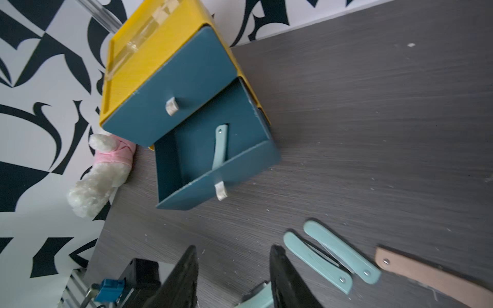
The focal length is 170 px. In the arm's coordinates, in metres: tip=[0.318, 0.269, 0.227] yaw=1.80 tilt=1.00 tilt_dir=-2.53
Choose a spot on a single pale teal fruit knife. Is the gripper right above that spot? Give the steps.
Single pale teal fruit knife: at (220, 146)
Spot straight below the gripper: (310, 246)
Error right in the image ~ -0.102 m
Error up in the image ~ 0.138 m
Image right, in the arm's axes = (cos(yaw), sin(yaw)) = (cos(1.80), sin(1.80)) = (-0.227, 0.974)
Image up, in the arm's axes = (-sin(yaw), cos(yaw)) = (-0.974, -0.227)
Move = error right * image right + error up * image up = -0.102 * (-0.227, 0.974) + 0.138 * (-0.974, -0.227) = (-0.111, -0.131) m
New position = tip + move = (0.318, 0.269) + (-0.111, -0.131) = (0.207, 0.138) m
Length of the move = sqrt((-0.111)**2 + (-0.131)**2) = 0.172 m
Lined up (within 0.02 m)? 0.172 >= 0.02, so no
